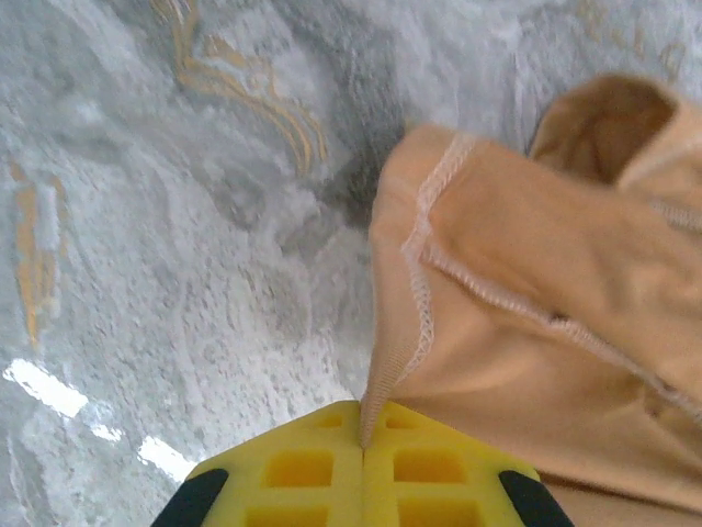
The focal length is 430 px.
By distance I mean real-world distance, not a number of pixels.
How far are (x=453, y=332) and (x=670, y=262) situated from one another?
81 mm

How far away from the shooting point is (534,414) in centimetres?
15.0

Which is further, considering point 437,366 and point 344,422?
point 437,366

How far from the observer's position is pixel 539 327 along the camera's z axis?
150mm

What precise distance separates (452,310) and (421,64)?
0.284 ft

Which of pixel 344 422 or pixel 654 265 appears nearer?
pixel 344 422

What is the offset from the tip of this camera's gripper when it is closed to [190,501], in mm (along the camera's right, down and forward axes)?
(-23, -4, -37)

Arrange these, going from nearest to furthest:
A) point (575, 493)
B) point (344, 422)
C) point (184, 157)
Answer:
point (344, 422), point (184, 157), point (575, 493)

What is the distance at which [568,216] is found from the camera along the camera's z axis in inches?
5.77

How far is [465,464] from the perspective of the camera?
6.5 cm

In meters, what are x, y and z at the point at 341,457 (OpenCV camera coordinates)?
(-0.002, 0.030, 0.067)

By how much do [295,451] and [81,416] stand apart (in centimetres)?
10.6

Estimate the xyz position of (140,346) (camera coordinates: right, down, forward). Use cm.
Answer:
(-7.1, 2.7, 14.0)

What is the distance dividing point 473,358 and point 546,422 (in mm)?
36

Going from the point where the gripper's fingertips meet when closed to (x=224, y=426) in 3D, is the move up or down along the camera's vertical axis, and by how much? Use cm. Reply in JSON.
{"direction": "down", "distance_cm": 2.2}

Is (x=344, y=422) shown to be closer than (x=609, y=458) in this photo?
Yes

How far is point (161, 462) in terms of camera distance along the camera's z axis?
0.484 ft

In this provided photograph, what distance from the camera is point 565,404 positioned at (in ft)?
0.498

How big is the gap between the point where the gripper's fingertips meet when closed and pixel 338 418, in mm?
14

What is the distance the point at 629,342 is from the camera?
148mm

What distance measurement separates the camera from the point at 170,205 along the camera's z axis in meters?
0.136

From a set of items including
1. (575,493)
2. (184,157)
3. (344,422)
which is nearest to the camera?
(344,422)

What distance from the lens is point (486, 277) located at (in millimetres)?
150

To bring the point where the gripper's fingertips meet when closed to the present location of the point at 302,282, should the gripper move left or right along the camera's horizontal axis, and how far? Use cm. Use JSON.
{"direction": "left", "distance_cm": 2.0}

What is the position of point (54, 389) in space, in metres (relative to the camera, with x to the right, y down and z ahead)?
(-0.096, 0.040, 0.135)

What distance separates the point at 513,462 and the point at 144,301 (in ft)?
0.392

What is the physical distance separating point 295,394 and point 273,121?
96mm
